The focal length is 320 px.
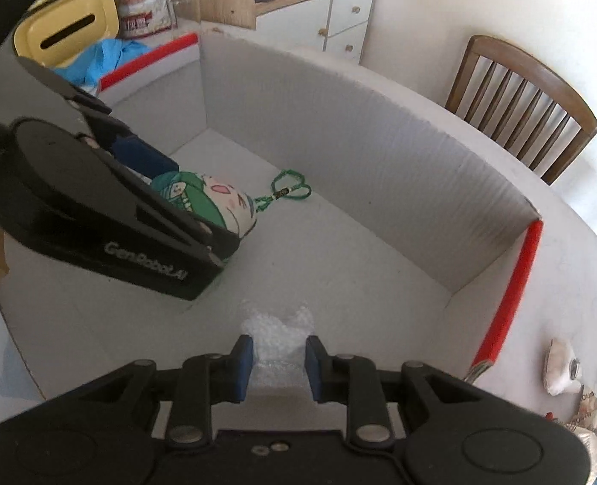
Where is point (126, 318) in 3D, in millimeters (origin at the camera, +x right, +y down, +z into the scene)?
(-120, 51, 195)

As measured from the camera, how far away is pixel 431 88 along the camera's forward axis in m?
0.92

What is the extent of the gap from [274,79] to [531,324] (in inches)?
11.56

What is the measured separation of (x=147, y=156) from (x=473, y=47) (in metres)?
0.88

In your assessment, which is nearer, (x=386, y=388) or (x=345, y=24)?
(x=386, y=388)

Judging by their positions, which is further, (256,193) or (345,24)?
(345,24)

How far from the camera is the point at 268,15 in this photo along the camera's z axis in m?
0.47

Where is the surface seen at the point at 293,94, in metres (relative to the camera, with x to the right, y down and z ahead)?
(-0.002, -0.105, 0.207)

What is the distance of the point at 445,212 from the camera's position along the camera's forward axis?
18.4 centimetres

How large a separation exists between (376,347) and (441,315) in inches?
2.32

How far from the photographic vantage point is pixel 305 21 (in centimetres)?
58.0

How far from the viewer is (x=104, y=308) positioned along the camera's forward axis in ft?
0.64

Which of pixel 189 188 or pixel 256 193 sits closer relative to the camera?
pixel 189 188

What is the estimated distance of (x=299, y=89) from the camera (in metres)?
0.20

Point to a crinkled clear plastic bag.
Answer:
(277, 332)

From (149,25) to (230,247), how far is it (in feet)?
1.67

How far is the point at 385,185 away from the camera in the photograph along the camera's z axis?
0.21 meters

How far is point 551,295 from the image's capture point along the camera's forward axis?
240mm
